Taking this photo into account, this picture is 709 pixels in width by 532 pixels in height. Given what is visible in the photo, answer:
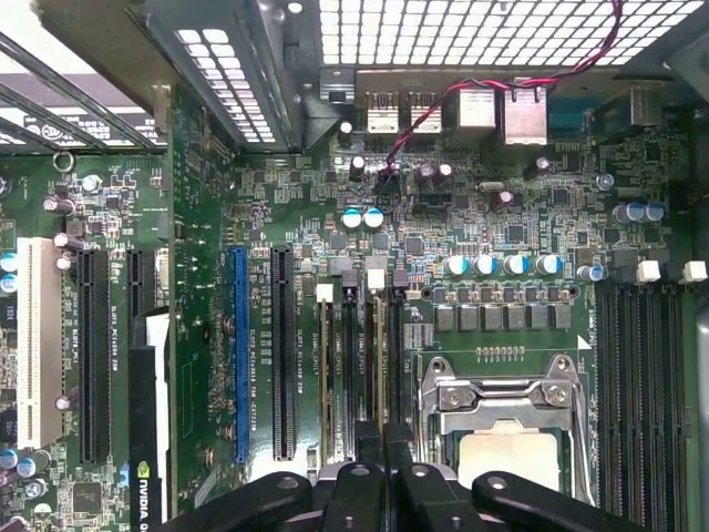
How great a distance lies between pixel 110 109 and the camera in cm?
14.7

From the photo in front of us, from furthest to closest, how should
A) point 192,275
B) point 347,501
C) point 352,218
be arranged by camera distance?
point 352,218 > point 192,275 > point 347,501

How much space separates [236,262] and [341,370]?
0.065 meters

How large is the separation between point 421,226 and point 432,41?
0.250 feet

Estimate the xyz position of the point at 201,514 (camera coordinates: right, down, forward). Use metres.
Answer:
(-0.031, 0.050, 0.090)

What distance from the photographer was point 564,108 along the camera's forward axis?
18.6 centimetres

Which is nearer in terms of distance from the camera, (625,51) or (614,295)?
(625,51)

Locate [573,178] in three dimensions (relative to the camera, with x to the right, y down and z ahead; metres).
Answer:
(0.100, -0.043, 0.198)

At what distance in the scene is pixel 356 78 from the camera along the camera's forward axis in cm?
16.6

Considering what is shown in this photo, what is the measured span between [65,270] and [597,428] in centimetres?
24.6

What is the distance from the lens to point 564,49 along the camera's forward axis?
5.85 inches

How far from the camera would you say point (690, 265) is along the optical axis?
0.180 metres

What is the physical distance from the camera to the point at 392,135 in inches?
7.24

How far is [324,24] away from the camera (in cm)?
13.2

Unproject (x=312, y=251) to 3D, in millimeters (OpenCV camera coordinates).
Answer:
(-17, -9, 194)

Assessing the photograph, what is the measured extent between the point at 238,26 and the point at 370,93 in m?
0.087

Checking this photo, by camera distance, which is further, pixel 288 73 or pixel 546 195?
pixel 546 195

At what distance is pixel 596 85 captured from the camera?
17.3 centimetres

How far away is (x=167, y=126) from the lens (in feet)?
0.407

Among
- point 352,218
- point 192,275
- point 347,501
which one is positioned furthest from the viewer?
point 352,218

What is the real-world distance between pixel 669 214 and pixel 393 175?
131 millimetres

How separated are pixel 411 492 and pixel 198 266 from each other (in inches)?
3.57

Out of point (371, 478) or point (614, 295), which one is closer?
point (371, 478)
